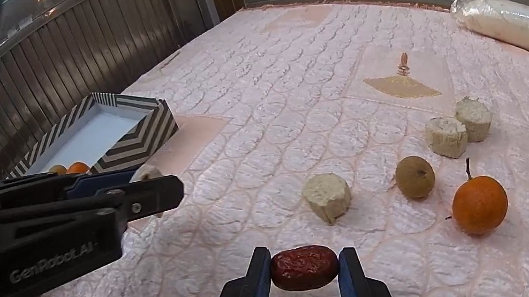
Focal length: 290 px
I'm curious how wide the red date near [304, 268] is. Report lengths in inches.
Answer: 0.8 inches.
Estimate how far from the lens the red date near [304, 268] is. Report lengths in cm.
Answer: 11.6 centimetres.
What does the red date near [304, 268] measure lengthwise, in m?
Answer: 0.028 metres.
